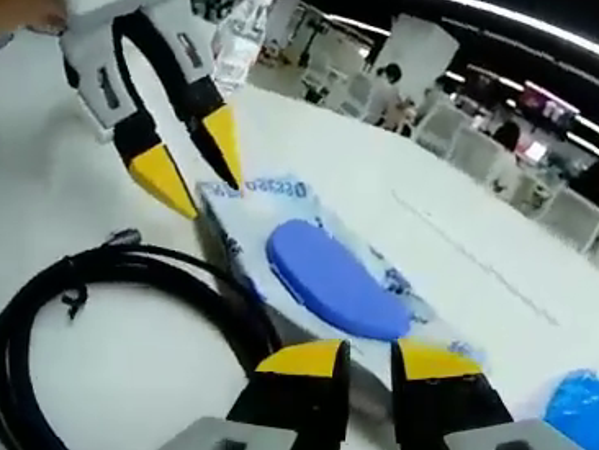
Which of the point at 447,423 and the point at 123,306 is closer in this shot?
the point at 447,423

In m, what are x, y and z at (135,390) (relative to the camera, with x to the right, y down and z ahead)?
(-0.065, 0.063, 0.111)

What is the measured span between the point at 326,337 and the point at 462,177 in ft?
2.690

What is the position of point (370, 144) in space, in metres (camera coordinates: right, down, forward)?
(0.131, -0.148, 0.622)

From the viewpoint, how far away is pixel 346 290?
187 mm

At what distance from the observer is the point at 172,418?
0.110 meters

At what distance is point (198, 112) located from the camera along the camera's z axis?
183 millimetres

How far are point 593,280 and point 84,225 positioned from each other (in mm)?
969

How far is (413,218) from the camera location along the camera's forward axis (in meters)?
0.400

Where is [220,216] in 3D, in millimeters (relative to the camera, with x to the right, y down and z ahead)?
(-46, -4, 198)

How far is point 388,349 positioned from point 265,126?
33.3 centimetres

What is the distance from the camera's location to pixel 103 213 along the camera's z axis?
176 millimetres

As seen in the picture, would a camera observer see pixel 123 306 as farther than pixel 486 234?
No

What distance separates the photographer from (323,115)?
641 mm

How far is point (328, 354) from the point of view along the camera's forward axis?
0.101 m

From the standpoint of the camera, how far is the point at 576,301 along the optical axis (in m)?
0.433

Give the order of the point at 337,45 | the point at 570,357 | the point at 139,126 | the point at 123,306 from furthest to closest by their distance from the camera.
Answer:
the point at 337,45, the point at 570,357, the point at 139,126, the point at 123,306

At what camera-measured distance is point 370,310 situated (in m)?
0.182

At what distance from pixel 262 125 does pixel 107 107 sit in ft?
0.923

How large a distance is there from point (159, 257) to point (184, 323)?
0.041 meters

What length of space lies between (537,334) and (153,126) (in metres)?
0.377

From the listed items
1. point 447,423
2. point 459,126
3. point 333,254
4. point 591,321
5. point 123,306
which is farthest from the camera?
point 459,126

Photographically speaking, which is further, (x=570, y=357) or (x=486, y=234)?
(x=486, y=234)
